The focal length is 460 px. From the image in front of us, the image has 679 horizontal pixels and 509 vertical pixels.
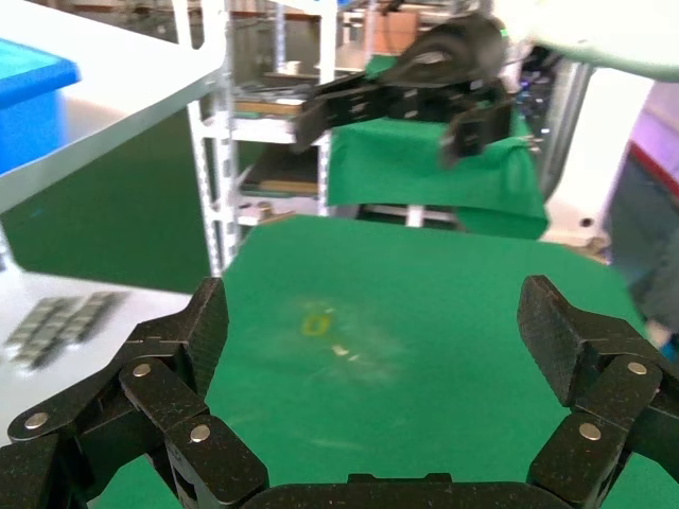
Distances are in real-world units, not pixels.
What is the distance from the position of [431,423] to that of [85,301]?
62.3cm

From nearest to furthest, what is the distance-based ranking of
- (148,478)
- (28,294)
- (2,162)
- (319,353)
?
1. (2,162)
2. (148,478)
3. (319,353)
4. (28,294)

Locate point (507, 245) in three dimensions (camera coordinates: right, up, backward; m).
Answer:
(0.289, 0.015, -0.793)

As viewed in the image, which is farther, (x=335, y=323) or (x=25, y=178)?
(x=335, y=323)

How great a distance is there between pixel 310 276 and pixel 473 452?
33.7cm

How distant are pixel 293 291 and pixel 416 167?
3.038 feet

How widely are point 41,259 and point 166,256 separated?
0.557 metres

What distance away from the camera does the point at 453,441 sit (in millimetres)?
471

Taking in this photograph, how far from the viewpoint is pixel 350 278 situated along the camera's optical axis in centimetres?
69.1

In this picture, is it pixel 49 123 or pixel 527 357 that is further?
pixel 527 357

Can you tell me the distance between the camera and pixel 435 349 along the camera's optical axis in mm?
578

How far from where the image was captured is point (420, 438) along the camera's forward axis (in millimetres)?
472

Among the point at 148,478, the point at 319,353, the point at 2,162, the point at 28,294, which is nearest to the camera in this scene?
the point at 2,162

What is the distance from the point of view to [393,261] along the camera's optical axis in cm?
73.6

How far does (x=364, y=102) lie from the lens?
378mm

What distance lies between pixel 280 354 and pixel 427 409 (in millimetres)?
183

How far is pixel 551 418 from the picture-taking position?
0.500m

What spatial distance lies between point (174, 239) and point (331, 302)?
6.098 ft

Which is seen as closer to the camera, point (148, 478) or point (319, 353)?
point (148, 478)

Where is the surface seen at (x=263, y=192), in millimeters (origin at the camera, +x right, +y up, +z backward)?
(-334, 273, -2037)

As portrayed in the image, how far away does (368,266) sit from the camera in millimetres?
721

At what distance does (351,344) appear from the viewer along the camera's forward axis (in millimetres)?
580

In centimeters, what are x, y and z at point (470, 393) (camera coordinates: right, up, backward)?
(14.9, -15.9, -52.4)
